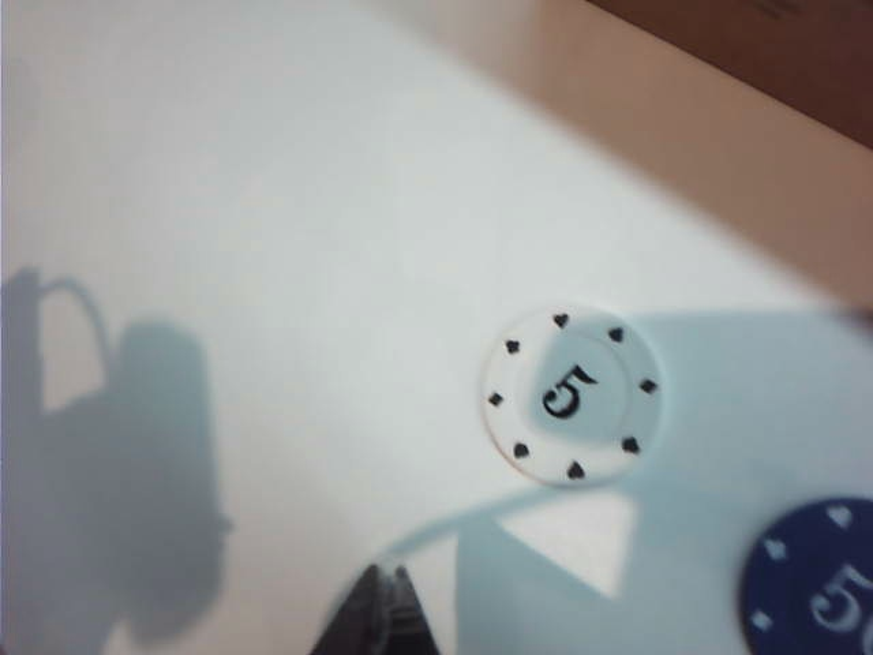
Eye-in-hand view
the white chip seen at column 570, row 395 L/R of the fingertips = Right
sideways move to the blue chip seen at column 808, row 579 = 0.073 m to the right
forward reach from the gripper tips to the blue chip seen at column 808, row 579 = 0.009 m
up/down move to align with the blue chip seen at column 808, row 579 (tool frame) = 0.013 m down
